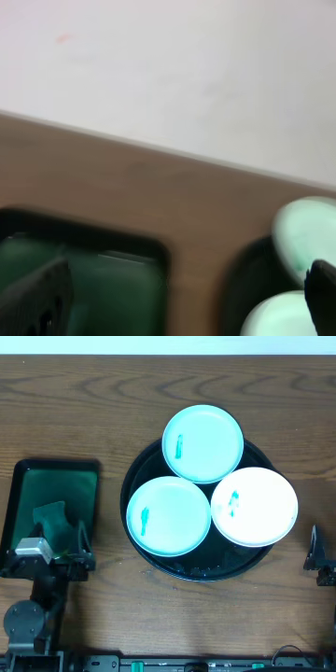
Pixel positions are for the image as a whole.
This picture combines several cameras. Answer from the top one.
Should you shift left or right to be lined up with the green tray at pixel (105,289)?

Left.

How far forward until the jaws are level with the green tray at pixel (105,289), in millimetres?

141 millimetres.

